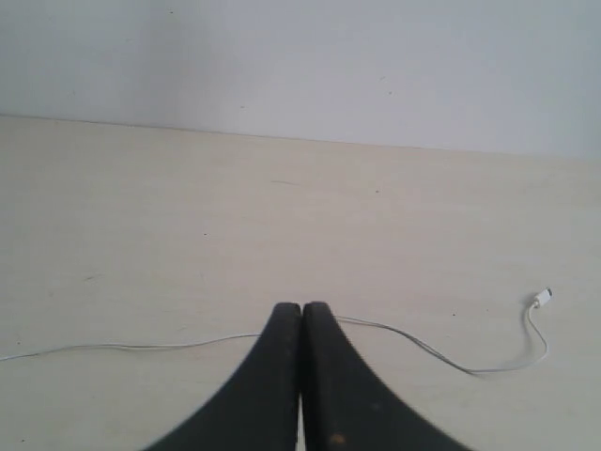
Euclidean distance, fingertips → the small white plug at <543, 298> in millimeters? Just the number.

388

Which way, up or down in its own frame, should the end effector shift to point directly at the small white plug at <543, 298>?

down

